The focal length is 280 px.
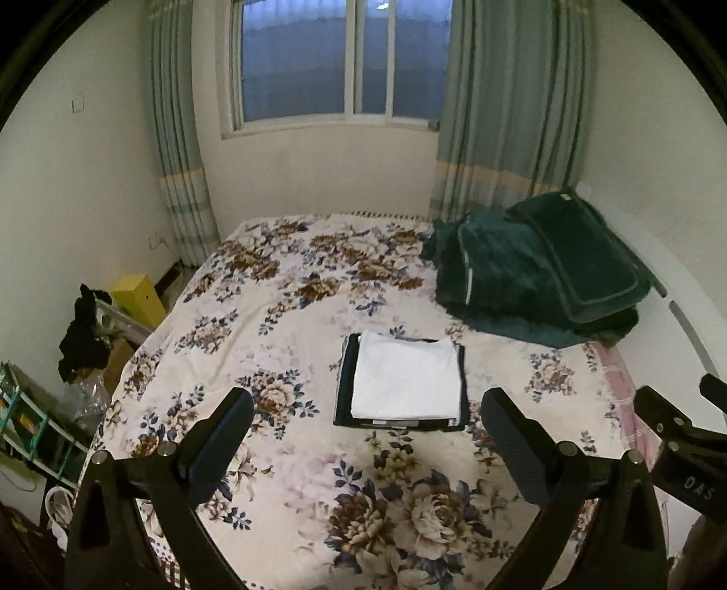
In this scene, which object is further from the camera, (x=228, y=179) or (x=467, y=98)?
(x=228, y=179)

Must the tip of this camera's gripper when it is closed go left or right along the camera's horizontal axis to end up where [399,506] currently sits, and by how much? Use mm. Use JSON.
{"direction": "right", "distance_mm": 69}

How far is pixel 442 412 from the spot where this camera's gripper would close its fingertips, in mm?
469

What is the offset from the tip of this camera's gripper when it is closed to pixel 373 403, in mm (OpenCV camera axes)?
(13, 172, 417)

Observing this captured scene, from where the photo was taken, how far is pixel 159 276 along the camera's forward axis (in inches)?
62.46

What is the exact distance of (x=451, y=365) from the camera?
0.601 metres

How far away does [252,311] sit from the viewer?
0.870m

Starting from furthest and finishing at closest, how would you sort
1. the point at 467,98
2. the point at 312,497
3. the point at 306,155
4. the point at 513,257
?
the point at 306,155 → the point at 467,98 → the point at 513,257 → the point at 312,497

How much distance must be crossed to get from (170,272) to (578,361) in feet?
8.079

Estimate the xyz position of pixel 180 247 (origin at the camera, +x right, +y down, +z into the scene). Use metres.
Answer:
(-1.381, -0.422, 1.675)

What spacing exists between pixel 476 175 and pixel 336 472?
1551 mm

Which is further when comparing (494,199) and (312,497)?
(494,199)

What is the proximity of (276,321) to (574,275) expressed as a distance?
1.016 meters

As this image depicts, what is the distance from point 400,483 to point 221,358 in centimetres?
59.3

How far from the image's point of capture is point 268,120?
1352 millimetres

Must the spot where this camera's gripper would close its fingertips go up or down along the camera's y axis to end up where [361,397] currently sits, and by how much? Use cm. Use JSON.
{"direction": "down", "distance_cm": 16.2}

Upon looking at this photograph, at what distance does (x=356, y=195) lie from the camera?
152.9 cm

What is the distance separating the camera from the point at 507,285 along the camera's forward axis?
31.70 inches

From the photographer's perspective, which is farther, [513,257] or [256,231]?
[256,231]

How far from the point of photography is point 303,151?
1371mm

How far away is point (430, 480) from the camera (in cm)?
51.7

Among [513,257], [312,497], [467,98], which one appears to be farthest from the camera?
[467,98]

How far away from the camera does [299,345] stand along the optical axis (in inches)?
30.90

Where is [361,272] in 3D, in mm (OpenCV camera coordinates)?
(-19, -121, 1054)

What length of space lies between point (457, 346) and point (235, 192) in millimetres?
1595

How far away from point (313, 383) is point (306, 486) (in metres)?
0.274

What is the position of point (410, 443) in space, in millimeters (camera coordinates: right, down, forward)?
(103, 328, 587)
